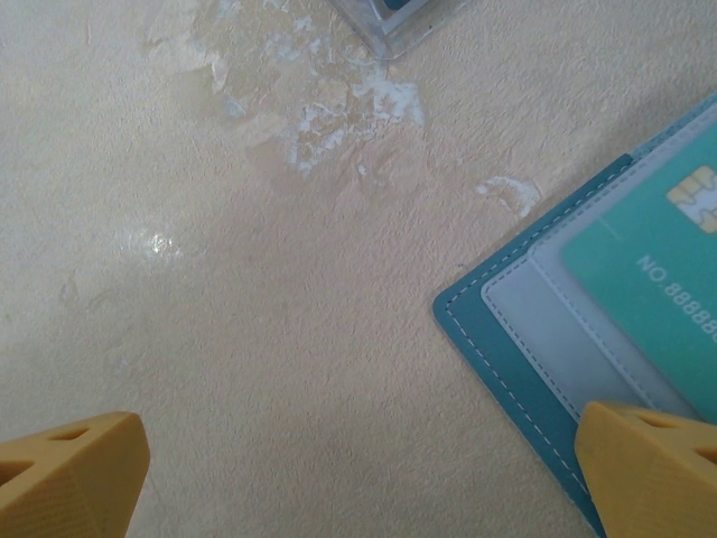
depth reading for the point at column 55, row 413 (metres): 0.141
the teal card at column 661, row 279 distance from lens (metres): 0.088
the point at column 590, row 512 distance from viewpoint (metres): 0.093
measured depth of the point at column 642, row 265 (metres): 0.090
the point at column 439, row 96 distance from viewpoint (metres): 0.121
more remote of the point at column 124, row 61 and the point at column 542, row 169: point at column 124, row 61
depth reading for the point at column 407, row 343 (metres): 0.112
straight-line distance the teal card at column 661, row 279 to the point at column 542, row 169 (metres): 0.038
